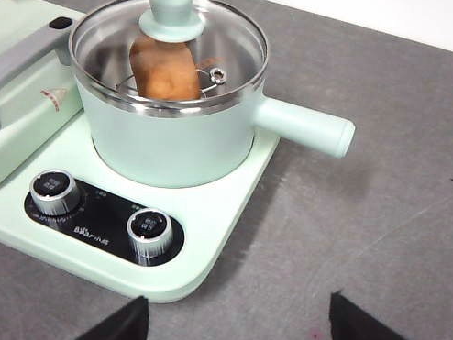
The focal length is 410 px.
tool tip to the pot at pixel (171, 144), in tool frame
left by 0.054 metres, up by 0.002 metres and forward by 0.218 metres
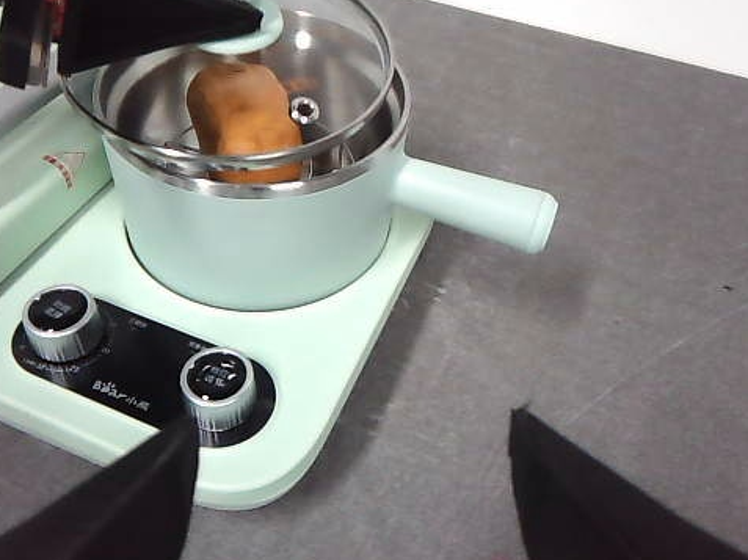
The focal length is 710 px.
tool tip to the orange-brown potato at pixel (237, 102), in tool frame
left by 0.058 metres, up by 0.020 metres and forward by 0.255 metres
